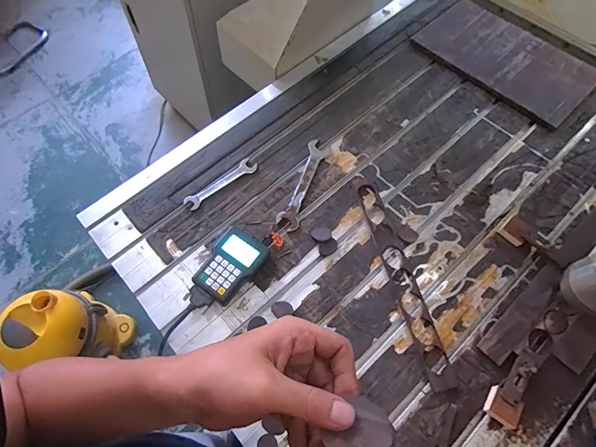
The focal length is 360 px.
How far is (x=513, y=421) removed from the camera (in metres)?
0.67

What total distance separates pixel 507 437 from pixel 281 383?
2.084ft

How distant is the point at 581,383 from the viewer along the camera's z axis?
709 millimetres

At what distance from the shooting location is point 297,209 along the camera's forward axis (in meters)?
0.82

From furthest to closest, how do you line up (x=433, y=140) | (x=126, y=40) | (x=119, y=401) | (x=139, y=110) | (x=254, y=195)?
(x=126, y=40), (x=139, y=110), (x=433, y=140), (x=254, y=195), (x=119, y=401)

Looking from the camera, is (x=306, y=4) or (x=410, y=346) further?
(x=306, y=4)

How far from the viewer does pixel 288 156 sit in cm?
89.6

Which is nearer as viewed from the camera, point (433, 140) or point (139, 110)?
point (433, 140)

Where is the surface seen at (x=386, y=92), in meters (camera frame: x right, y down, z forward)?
(0.234, -0.350, 0.998)

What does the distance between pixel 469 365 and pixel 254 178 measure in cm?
58.5

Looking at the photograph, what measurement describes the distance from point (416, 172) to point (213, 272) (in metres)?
0.53

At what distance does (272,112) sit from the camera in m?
0.96

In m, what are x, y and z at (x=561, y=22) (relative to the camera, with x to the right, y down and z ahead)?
(0.425, -0.326, 0.630)

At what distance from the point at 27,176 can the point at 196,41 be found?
118.7 cm

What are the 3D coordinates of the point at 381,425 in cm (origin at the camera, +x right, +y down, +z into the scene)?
(5.0, 12.2, 22.5)

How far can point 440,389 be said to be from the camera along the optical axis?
67.9cm

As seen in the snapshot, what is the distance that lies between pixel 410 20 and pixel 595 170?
638 millimetres

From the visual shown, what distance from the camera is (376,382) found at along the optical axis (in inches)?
27.13

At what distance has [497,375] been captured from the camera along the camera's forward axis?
69.6 cm

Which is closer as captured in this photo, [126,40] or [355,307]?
[355,307]

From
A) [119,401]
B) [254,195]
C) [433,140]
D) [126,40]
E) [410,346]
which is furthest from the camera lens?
[126,40]

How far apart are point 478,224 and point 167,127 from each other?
1.60 m

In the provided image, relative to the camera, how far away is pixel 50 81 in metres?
1.98
